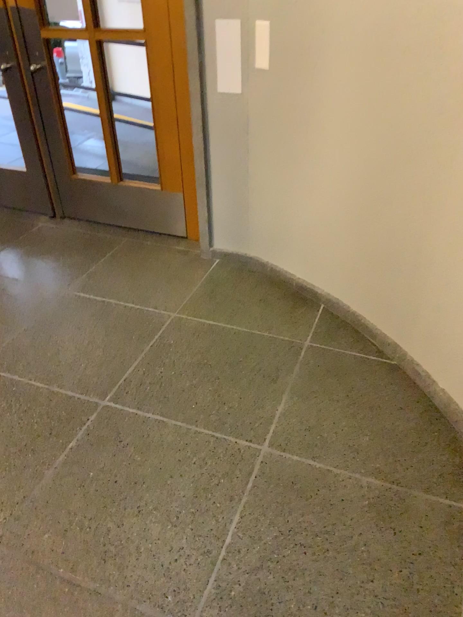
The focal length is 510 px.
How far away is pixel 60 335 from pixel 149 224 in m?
1.12

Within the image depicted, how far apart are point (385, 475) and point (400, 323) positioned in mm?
700

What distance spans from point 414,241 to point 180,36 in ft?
5.49

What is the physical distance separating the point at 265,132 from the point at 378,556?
1967 mm

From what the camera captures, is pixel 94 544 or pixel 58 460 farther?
pixel 58 460

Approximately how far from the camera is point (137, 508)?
1.79m

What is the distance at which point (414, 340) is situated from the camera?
7.26ft

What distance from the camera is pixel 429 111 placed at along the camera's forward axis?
1.81m

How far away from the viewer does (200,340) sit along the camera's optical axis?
256cm

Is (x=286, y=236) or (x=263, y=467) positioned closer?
(x=263, y=467)

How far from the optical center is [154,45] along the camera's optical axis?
2789 millimetres

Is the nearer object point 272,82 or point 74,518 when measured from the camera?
point 74,518

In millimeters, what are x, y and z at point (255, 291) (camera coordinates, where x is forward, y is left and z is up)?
(2918, -143, 58)

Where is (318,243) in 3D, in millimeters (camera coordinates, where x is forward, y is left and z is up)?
(2627, -451, 300)

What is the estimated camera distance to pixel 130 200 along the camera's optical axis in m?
3.42

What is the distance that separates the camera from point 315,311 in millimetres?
2734

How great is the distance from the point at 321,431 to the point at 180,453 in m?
0.56

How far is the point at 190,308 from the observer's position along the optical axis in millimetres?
2795

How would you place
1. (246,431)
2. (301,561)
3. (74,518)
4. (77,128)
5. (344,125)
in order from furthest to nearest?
(77,128) > (344,125) > (246,431) > (74,518) > (301,561)

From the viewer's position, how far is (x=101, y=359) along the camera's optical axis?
8.05ft

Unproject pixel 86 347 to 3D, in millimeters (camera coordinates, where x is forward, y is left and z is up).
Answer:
(2533, 712, -224)

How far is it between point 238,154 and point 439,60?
49.4 inches

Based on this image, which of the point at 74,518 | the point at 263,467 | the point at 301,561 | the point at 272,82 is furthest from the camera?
the point at 272,82
